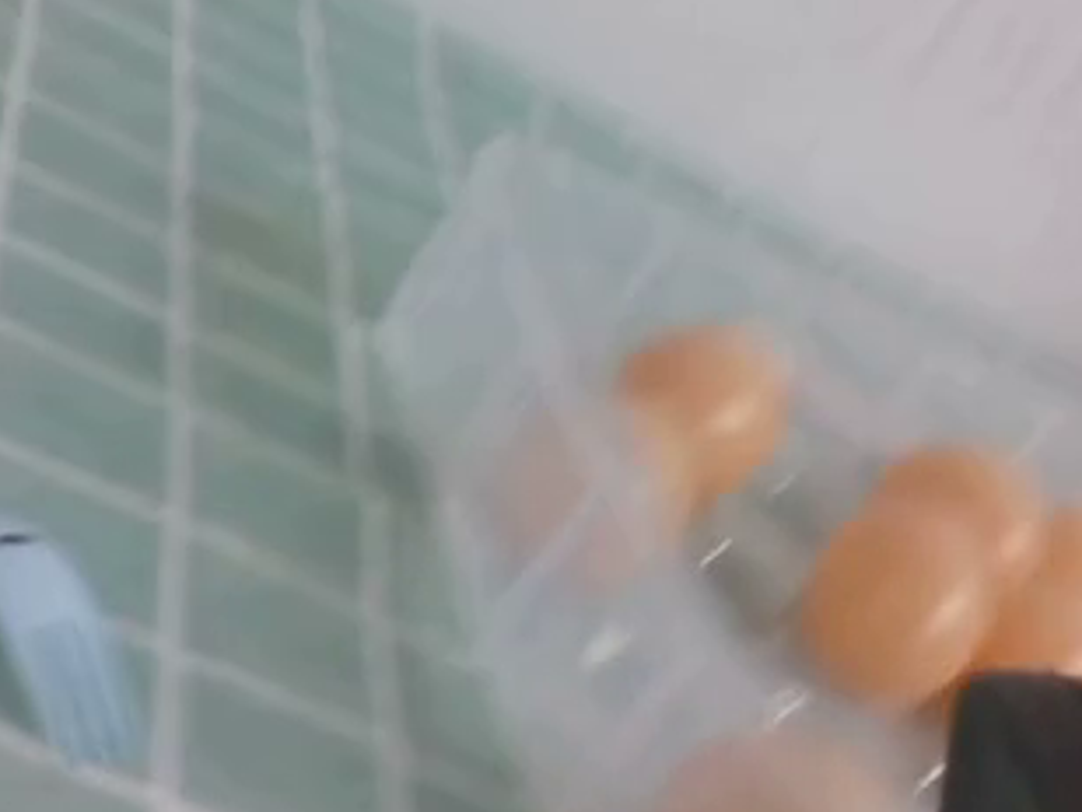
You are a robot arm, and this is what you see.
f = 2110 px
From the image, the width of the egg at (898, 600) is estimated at 42 millimeters.
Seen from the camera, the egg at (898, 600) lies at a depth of 496 millimeters.
